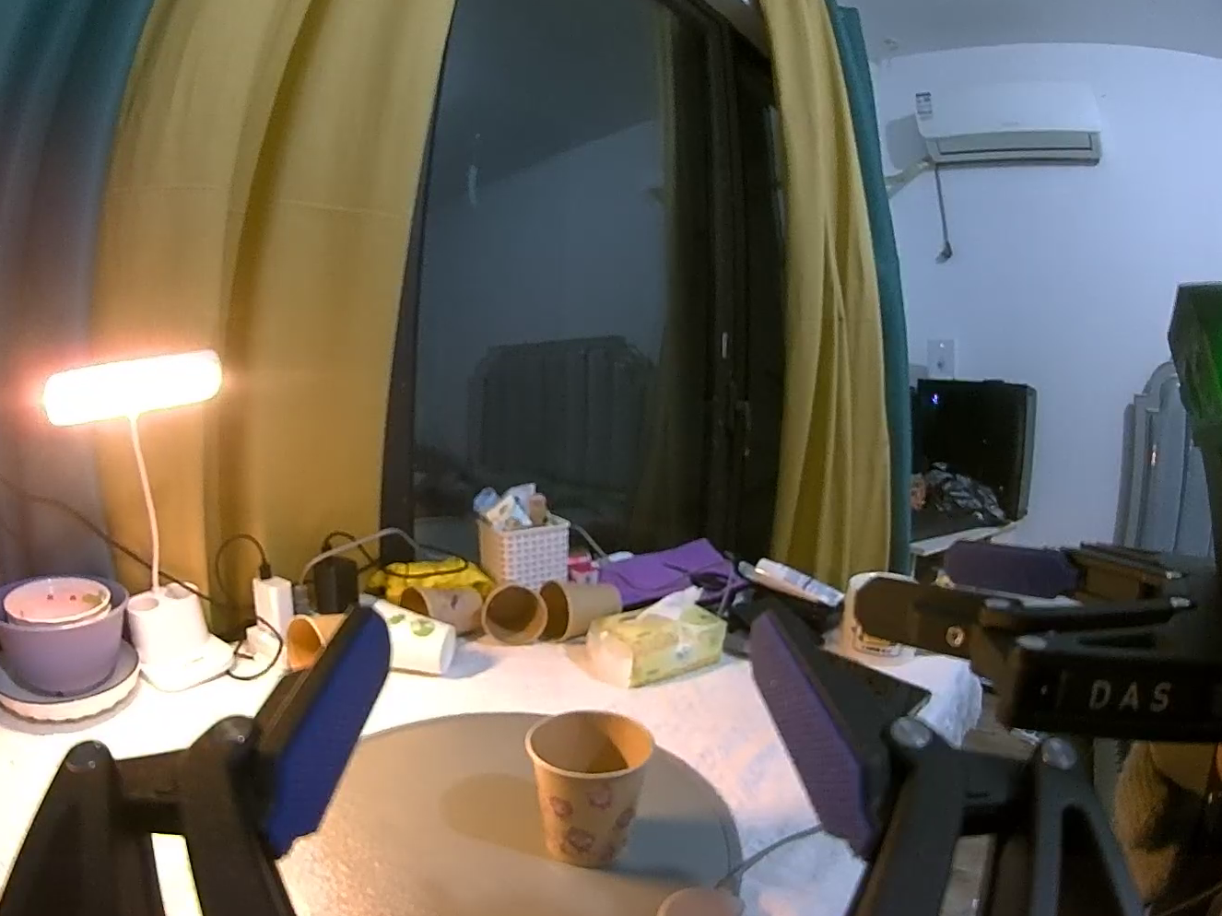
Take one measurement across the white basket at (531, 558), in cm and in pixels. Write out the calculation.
Actual span: about 11.8 cm
Opposite edges: (479, 555), (567, 551)
Span in the image = sqrt((567 - 479)^2 + (555 - 551)^2) = 88 px
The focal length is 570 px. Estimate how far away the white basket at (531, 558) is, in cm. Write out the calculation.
Distance = focal length * actual span / span in the image = 570 * 11.8 / 88 = 76.4 cm
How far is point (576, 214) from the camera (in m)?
0.989
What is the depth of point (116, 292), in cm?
38.7
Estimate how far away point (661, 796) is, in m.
0.352
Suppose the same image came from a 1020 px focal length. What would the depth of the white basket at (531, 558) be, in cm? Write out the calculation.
Distance = focal length * actual span / span in the image = 1020 * 11.8 / 88 = 136.8 cm
